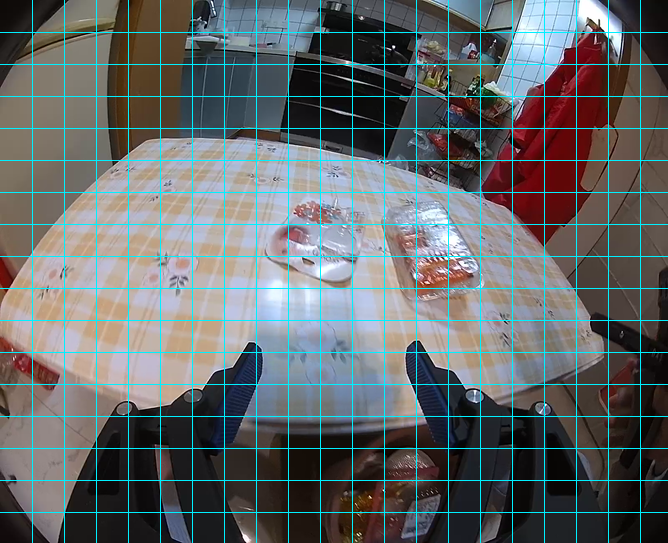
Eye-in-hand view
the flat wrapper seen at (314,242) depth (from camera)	13.0in
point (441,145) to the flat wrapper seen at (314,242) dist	55.9in
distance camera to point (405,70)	60.6in
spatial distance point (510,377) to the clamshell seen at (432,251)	7.9in
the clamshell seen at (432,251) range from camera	12.4in
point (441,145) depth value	51.8in
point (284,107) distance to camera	65.7in
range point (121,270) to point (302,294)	8.7in
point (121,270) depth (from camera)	8.9in
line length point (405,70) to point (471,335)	87.1in
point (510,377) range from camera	10.1in
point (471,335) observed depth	11.4in
